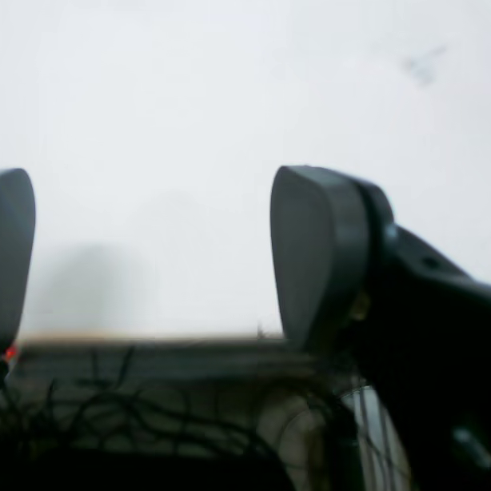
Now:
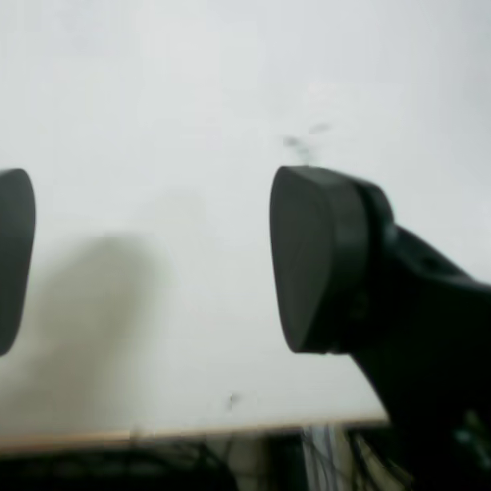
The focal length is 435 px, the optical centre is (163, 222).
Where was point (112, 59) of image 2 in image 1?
[228, 1]
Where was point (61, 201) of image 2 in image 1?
[179, 131]
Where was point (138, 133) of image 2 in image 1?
[253, 69]
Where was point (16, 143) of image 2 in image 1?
[137, 78]
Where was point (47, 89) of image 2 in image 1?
[167, 29]
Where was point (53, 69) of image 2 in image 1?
[173, 10]
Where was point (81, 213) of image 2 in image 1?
[198, 142]
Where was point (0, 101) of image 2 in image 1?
[123, 41]
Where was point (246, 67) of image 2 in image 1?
[360, 8]
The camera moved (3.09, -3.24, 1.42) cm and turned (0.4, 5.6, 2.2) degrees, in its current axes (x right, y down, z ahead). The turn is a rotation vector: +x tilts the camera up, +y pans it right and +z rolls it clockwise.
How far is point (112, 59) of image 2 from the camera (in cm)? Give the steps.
Match in image 1: (228, 1)
Lens distortion: small
With the camera's turn undone = (228, 1) rotated by (-0.4, -5.6, -2.2) degrees = (177, 5)
Parallax in x = 177 − 112 = 65 px
Pixels from centre = 177 − 163 = 14 px
Depth = (focal length × move right − pixels from centre × move ahead) ÷ parallax = (435 × 3.09 − 14 × 1.42) ÷ 65 = (1344.15 − 19.88) ÷ 65 = 1324.27 ÷ 65 = 20.4 cm
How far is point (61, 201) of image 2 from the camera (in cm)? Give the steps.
Match in image 1: (179, 131)
Lens distortion: small
With the camera's turn undone = (179, 131) rotated by (-0.4, -5.6, -2.2) degrees = (133, 134)
Parallax in x = 133 − 61 = 72 px
Pixels from centre = 133 − 163 = -30 px
Depth = (focal length × move right − pixels from centre × move ahead) ÷ parallax = (435 × 3.09 − (-30) × 1.42) ÷ 72 = (1344.15 − (-42.6)) ÷ 72 = 1386.75 ÷ 72 = 19.3 cm
